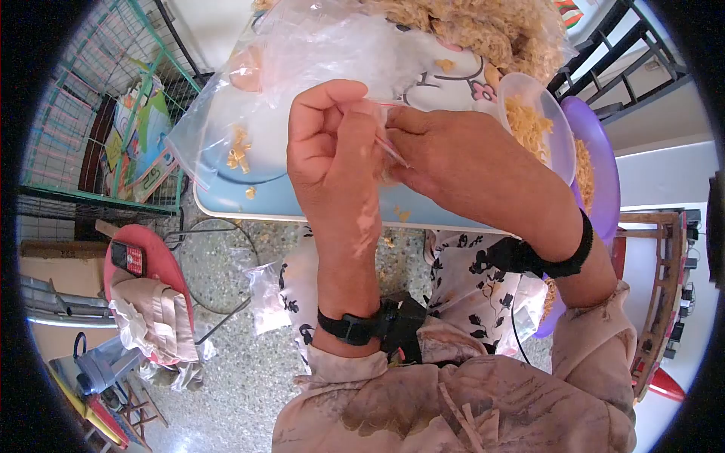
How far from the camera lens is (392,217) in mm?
288

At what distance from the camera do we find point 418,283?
84.1cm

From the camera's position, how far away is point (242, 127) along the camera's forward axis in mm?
242

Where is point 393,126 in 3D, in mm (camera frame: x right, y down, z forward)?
(17, -80, 174)

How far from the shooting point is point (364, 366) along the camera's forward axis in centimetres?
22.7

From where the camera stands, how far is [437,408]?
0.534 ft

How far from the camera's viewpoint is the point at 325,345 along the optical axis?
22.1cm

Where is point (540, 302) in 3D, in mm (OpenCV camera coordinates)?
(473, 213, 503)

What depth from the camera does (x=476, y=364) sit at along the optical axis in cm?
24.7

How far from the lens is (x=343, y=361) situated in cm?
21.9

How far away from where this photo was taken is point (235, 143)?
0.779ft
